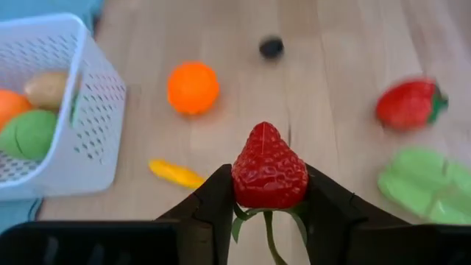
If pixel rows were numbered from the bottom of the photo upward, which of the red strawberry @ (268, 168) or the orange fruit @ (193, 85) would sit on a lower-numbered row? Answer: the red strawberry
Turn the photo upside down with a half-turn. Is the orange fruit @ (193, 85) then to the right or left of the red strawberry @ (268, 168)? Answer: right
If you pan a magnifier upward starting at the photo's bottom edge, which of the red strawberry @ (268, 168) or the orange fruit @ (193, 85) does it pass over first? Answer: the red strawberry
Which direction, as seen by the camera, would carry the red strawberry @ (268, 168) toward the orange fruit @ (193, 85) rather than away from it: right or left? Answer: left
